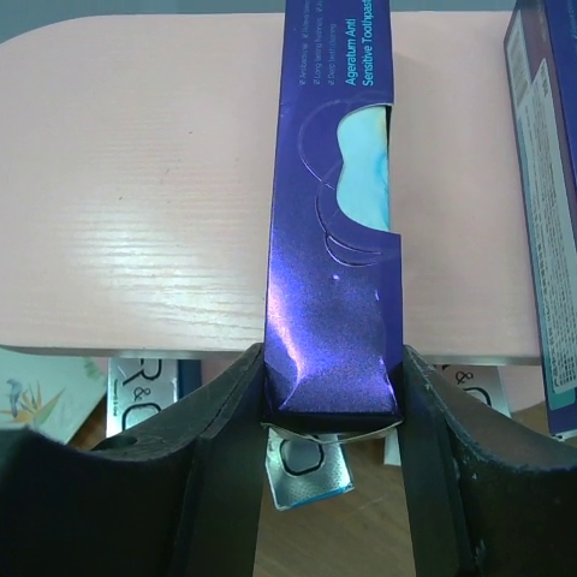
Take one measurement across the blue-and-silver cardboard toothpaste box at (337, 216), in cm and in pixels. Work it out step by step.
Physical span ~ 3.5 cm
Endpoints: (272, 216), (387, 216)
Apparent span = 387 - 272 = 115 px
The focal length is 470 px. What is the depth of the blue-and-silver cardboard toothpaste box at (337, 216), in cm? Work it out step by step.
Distance = focal length * physical span / apparent span = 470 * 3.5 / 115 = 14.3 cm
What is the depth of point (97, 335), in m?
0.182
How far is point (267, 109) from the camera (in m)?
0.219
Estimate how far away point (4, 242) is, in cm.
19.9
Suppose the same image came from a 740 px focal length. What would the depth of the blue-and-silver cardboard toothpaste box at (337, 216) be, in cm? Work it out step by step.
Distance = focal length * physical span / apparent span = 740 * 3.5 / 115 = 22.5 cm
